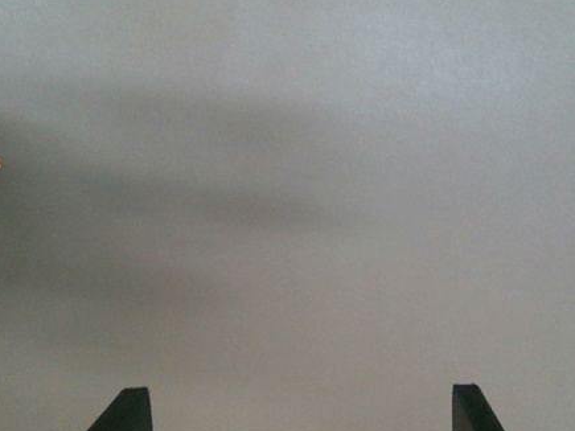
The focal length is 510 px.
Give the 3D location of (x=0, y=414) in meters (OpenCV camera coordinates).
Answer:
(-0.343, 0.239, 0.649)

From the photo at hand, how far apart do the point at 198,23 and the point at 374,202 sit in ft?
0.828

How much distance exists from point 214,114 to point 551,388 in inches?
19.30

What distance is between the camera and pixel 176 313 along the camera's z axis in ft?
1.943

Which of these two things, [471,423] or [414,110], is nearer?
[471,423]

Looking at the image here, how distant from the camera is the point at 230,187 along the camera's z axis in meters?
0.548

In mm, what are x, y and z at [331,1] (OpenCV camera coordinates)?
(43, -207, 490)

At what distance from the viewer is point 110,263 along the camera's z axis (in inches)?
23.03

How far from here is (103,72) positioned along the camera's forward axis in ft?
1.742

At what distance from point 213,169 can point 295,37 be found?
159 millimetres

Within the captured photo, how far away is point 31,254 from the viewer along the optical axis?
592 millimetres

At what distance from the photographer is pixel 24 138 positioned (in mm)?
558

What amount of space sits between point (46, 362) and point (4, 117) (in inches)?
11.16

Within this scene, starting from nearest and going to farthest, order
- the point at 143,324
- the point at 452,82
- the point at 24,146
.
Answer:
the point at 452,82 → the point at 24,146 → the point at 143,324

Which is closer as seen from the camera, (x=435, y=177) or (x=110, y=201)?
(x=435, y=177)

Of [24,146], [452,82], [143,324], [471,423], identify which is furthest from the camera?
[143,324]

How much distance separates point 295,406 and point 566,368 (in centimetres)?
31.8

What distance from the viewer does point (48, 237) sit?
0.584 metres

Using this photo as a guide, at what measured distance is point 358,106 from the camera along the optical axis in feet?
1.682

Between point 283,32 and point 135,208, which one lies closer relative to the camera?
point 283,32

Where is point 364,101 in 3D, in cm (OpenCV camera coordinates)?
(7.8, -11.6, 51.1)

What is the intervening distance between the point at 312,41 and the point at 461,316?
337 mm

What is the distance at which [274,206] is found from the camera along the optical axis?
0.548 metres
